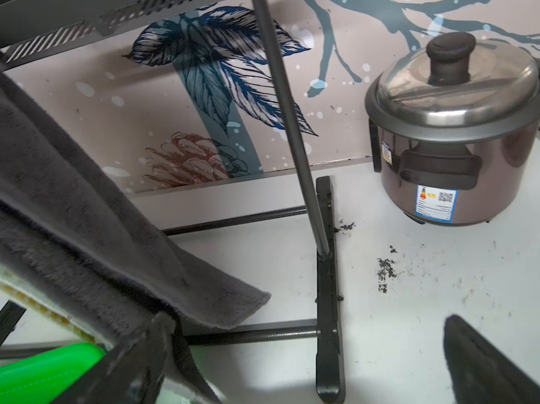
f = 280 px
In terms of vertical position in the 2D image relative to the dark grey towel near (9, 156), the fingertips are further down.
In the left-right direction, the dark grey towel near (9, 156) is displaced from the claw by 192 mm to the left.
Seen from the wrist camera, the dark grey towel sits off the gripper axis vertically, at 16 mm up.
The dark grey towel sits 180 mm from the camera.
